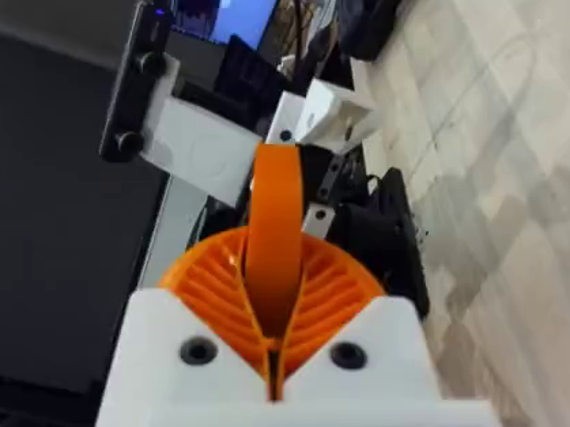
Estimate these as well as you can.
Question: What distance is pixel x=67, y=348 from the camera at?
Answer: About 2.3 meters.

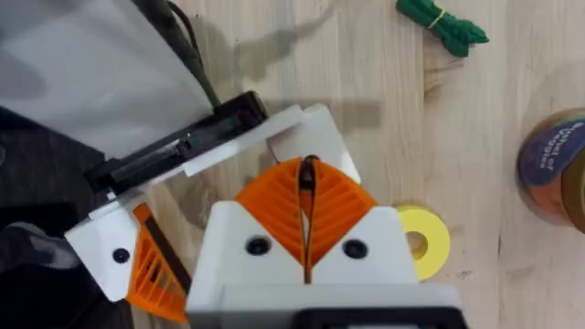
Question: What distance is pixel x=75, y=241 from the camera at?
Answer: About 0.2 meters.

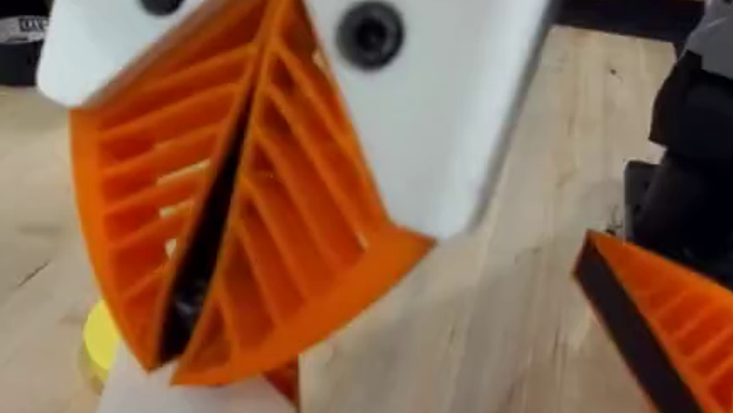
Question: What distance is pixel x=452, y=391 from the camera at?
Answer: About 0.4 meters.

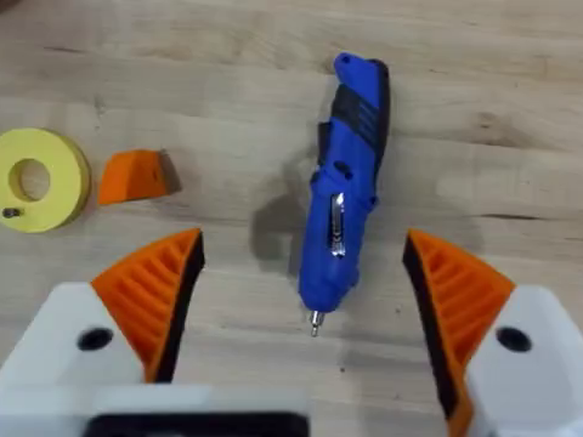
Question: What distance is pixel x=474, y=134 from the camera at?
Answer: About 0.4 meters.

